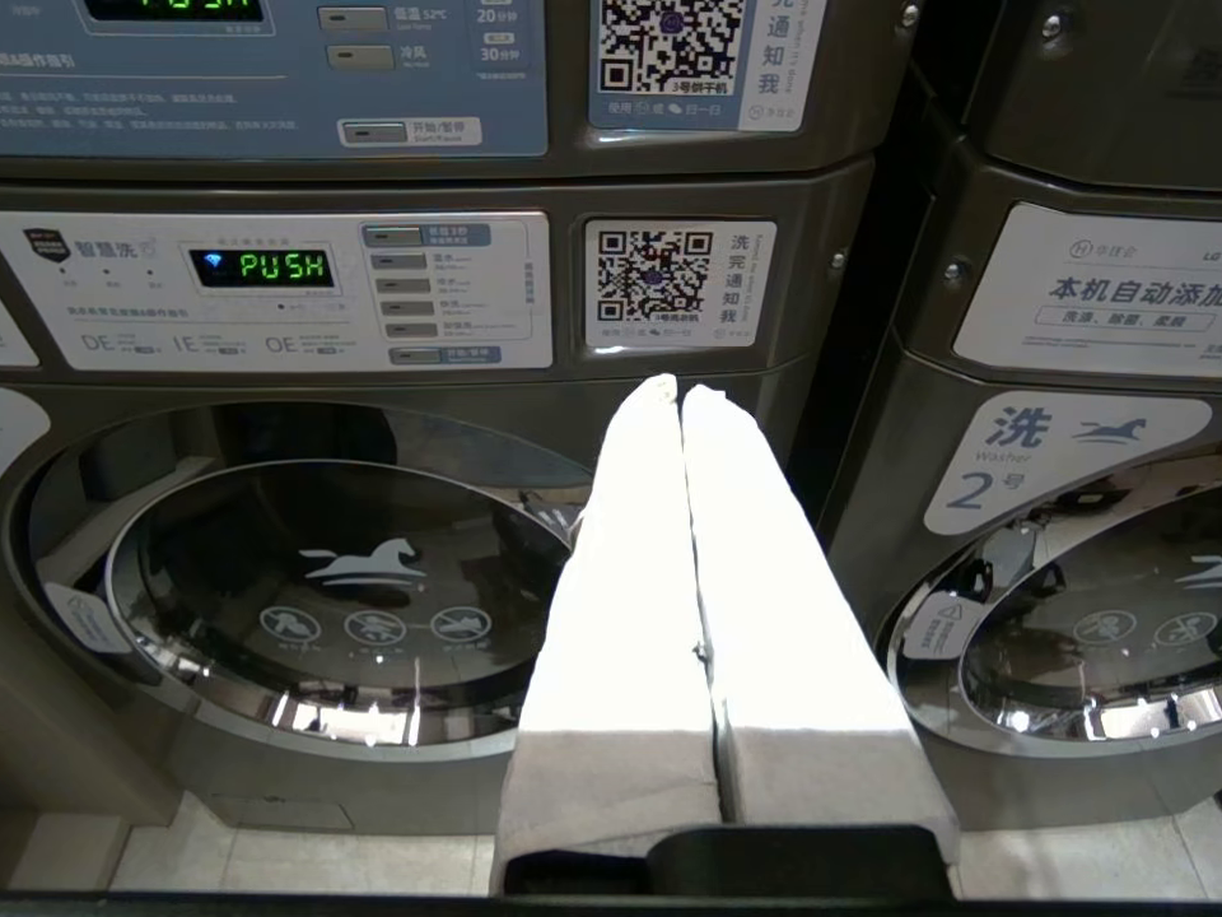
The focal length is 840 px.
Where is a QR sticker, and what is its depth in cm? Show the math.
Position in the image: (667, 40)
Edges: (597, 47), (740, 47)
Apparent size = 740 − 597 = 143 px
True size ≈ 6.4 cm
Distance from the camera = focal length × true size / apparent size = 840 × 6.4 / 143 = 37.6 cm
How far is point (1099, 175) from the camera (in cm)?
41.3
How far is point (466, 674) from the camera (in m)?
0.817
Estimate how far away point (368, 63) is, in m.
0.360
